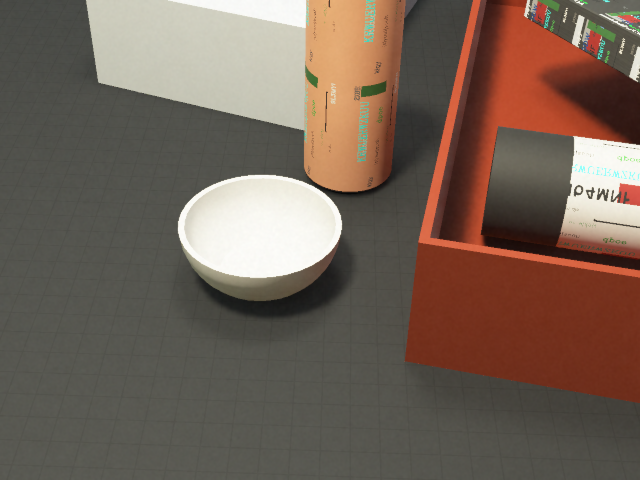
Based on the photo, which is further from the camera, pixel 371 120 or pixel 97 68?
pixel 97 68

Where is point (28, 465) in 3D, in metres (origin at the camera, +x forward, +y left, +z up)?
(0.405, 0.125, -0.097)

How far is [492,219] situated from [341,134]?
0.320 feet

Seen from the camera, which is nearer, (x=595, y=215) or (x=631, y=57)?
(x=595, y=215)

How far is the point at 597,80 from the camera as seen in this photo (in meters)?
0.660

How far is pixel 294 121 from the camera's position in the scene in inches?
23.87

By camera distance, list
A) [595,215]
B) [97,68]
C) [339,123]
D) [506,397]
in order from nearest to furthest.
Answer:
[506,397] < [595,215] < [339,123] < [97,68]

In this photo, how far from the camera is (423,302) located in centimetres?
42.9

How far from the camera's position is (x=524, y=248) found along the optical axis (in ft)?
1.700

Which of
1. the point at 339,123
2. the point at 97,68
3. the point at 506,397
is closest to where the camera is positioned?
the point at 506,397

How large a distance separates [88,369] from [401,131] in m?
0.266

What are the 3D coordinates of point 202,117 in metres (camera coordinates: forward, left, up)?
(0.619, 0.077, 0.080)

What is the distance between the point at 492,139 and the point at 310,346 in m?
0.214

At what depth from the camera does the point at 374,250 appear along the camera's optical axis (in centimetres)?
51.9

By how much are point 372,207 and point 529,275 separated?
159mm

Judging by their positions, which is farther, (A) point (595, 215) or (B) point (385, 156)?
(B) point (385, 156)

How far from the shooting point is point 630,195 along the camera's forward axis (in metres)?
0.474

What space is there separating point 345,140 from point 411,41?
0.207m

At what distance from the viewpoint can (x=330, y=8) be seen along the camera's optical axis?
481 mm

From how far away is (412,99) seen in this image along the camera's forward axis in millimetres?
641

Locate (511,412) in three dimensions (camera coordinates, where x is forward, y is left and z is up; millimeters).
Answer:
(433, -88, -79)

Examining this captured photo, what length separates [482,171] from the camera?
1.880 feet

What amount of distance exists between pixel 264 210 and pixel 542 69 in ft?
0.869
